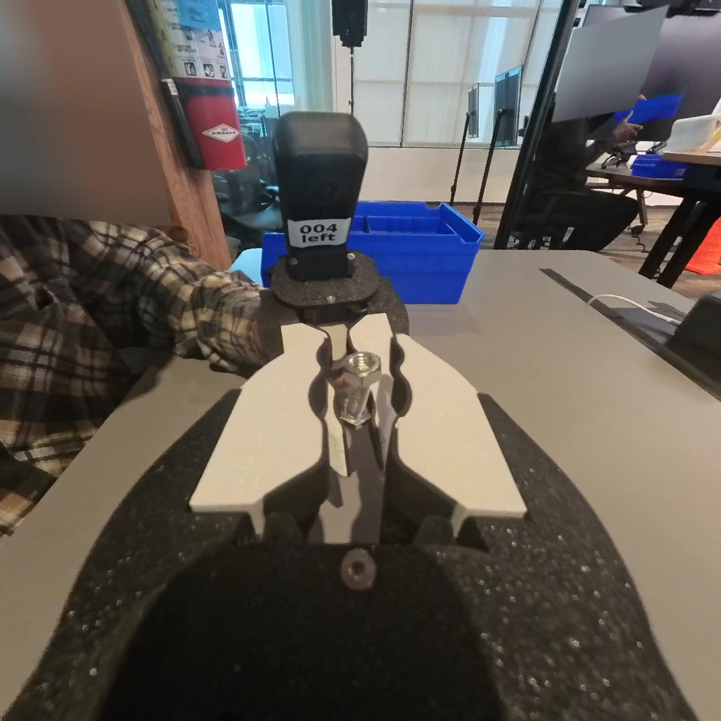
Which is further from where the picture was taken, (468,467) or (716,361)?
(716,361)

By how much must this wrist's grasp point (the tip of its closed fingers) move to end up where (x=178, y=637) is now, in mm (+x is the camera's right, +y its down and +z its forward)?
(-25, 48, -102)

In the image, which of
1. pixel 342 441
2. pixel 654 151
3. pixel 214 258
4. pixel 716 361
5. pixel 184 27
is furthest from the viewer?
pixel 654 151

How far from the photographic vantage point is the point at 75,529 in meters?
0.194

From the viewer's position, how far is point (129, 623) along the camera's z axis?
0.141ft

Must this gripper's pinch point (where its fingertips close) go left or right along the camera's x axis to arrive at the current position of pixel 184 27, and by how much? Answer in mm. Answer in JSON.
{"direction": "left", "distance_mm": 277}

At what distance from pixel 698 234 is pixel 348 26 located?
298.8cm

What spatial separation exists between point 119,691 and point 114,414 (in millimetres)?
301

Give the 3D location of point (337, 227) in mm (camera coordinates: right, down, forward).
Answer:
(-15, -85, 194)

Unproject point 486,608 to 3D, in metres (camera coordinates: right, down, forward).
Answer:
(0.019, 0.037, 0.045)

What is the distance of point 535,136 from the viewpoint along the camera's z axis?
3.280ft

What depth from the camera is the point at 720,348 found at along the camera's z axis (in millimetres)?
351

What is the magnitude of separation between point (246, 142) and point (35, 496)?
343.4 cm

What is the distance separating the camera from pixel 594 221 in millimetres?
2001

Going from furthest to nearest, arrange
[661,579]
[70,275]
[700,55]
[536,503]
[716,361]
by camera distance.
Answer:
[700,55], [716,361], [70,275], [661,579], [536,503]

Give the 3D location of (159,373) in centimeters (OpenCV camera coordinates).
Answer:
(-21.1, 1.4, 31.7)

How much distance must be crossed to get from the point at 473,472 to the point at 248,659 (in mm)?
52

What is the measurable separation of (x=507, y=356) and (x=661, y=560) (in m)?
0.211

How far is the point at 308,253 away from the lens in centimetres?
20.8

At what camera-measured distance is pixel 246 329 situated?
0.889 feet

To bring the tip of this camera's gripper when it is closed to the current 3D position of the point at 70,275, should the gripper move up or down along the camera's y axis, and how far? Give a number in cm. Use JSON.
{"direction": "up", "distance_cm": 7.6}

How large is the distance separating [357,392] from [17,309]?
0.916ft

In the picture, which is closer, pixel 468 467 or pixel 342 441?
pixel 468 467

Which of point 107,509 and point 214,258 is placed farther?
point 214,258

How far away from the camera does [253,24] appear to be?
3504 mm

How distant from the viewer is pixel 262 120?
360.5 centimetres

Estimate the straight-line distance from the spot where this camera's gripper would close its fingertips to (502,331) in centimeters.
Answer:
31.4
